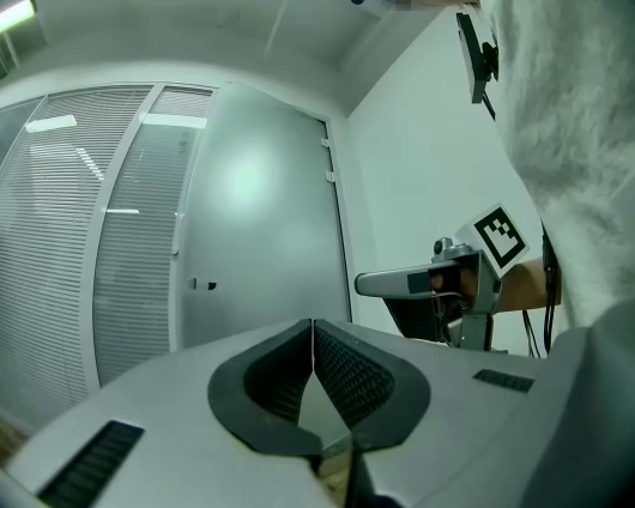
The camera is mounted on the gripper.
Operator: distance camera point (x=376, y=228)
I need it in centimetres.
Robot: 115.9 centimetres
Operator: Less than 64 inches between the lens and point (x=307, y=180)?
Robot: Yep
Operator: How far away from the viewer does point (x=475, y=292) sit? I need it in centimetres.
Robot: 15.4 centimetres
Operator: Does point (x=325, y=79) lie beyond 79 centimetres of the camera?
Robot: Yep
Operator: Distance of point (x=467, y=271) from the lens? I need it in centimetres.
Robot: 16.3 centimetres
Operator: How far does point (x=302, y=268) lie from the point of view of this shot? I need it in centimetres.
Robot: 92.7 centimetres
